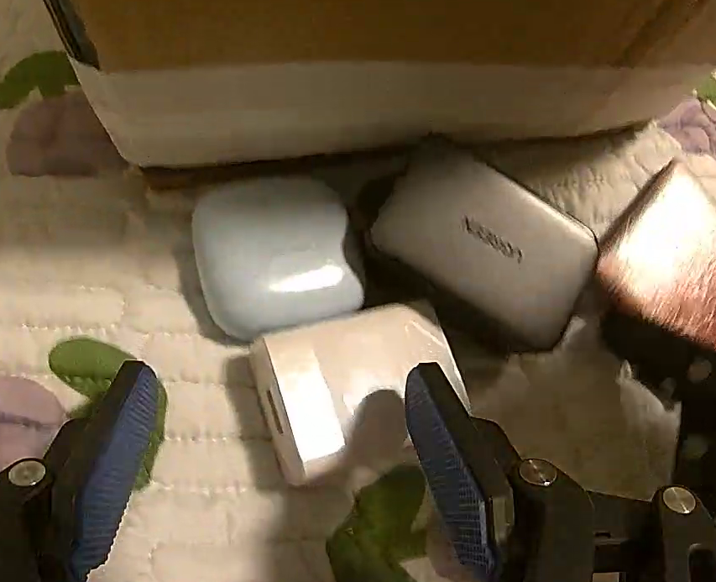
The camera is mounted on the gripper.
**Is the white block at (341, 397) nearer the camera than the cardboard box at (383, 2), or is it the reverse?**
cardboard box

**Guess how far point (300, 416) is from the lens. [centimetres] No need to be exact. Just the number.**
12

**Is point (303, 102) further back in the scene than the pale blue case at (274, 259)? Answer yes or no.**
No.

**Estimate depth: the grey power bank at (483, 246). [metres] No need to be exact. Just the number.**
0.14

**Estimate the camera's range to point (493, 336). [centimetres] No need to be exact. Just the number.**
14

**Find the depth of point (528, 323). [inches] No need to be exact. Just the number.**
5

